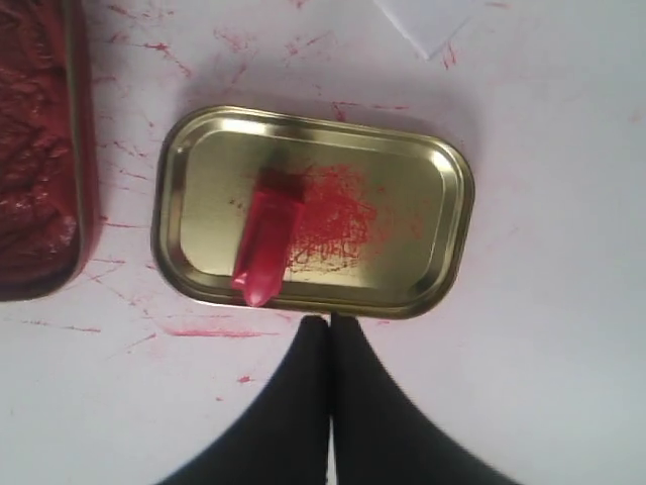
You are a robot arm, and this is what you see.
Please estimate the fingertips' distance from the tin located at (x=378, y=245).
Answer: 11.5 centimeters.
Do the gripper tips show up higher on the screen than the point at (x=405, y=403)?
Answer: Yes.
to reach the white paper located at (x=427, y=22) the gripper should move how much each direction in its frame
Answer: 4.3 centimeters to the right / 7.6 centimeters up / 12.7 centimeters forward.
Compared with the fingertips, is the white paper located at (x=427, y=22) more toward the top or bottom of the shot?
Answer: Top.
